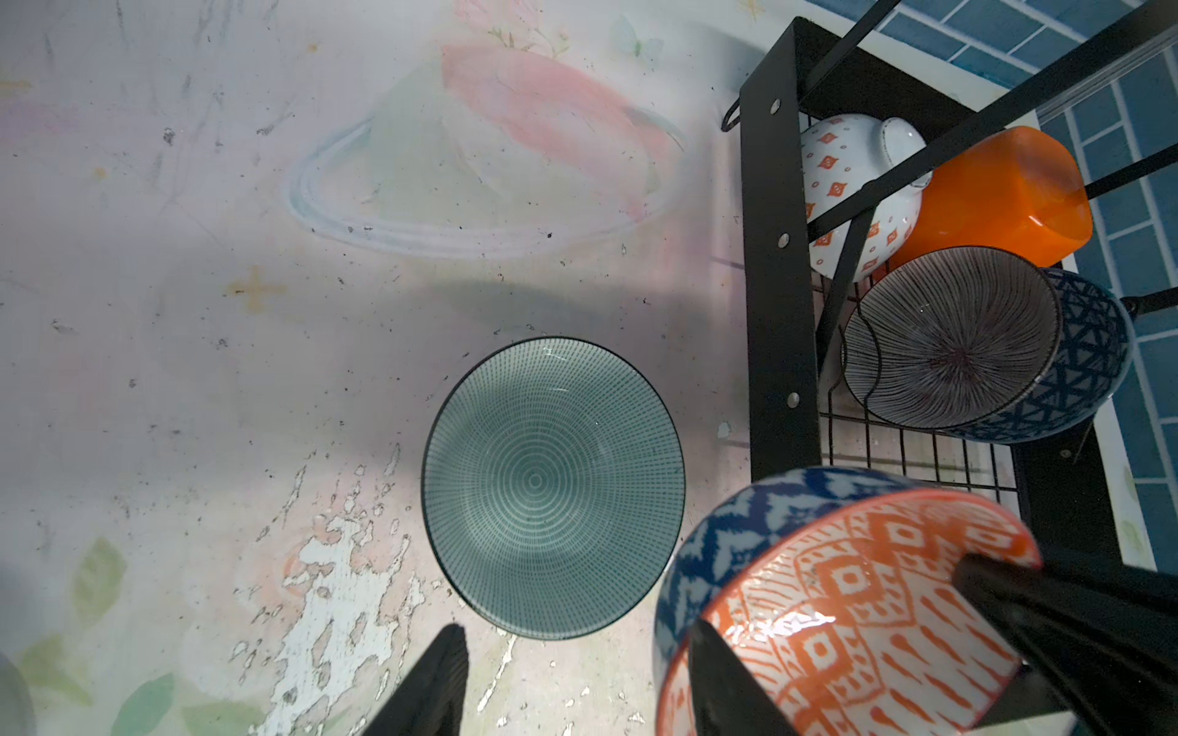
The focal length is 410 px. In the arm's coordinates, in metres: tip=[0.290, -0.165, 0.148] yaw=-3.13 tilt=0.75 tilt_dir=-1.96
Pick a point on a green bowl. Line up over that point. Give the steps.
Green bowl: pixel (554, 488)
Spot straight below the gripper: (498, 576)
Offset right in the picture ≈ 0.032 m
Offset up in the picture ≈ 0.035 m
Picture right, in the arm's axes = (cos(yaw), sin(yaw)) = (cos(-3.13), sin(-3.13)) = (-1.000, -0.012)
Picture up, in the arm's axes = (-sin(yaw), cos(yaw)) = (0.012, -1.000)
Move = offset right * picture right + offset up * picture up = 0.032 * (-1.000, -0.012) + 0.035 * (0.012, -1.000) = (-0.032, -0.035) m
Target = tip + move = (0.290, -0.165) + (-0.032, -0.035) = (0.258, -0.200) m
Distance to move = sqrt((-0.032)^2 + (-0.035)^2) = 0.047 m
Lined up to begin with (within 0.02 m)? 0.047 >= 0.02, so no
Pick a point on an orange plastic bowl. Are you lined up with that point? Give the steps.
Orange plastic bowl: pixel (1001, 198)
Spot straight below the gripper: (498, 576)
Offset right in the picture ≈ 0.327 m
Offset up in the picture ≈ 0.216 m
Picture right, in the arm's axes = (cos(yaw), sin(yaw)) = (cos(-3.13), sin(-3.13)) = (-1.000, -0.012)
Picture up, in the arm's axes = (-sin(yaw), cos(yaw)) = (0.012, -1.000)
Move = offset right * picture right + offset up * picture up = 0.327 * (-1.000, -0.012) + 0.216 * (0.012, -1.000) = (-0.324, -0.220) m
Target = tip + move = (0.290, -0.165) + (-0.324, -0.220) = (-0.034, -0.385) m
Distance to move = sqrt((-0.324)^2 + (-0.220)^2) = 0.392 m
Lined up (within 0.02 m)? 0.392 >= 0.02, so no
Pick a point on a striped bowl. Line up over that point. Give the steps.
Striped bowl: pixel (956, 338)
Spot straight below the gripper: (498, 576)
Offset right in the picture ≈ 0.324 m
Offset up in the picture ≈ 0.134 m
Picture right, in the arm's axes = (cos(yaw), sin(yaw)) = (cos(-3.13), sin(-3.13)) = (-1.000, -0.012)
Picture up, in the arm's axes = (-sin(yaw), cos(yaw)) = (0.012, -1.000)
Move = offset right * picture right + offset up * picture up = 0.324 * (-1.000, -0.012) + 0.134 * (0.012, -1.000) = (-0.322, -0.138) m
Target = tip + move = (0.290, -0.165) + (-0.322, -0.138) = (-0.032, -0.303) m
Distance to move = sqrt((-0.322)^2 + (-0.138)^2) = 0.350 m
Lined up to begin with (within 0.02 m)? 0.350 >= 0.02, so no
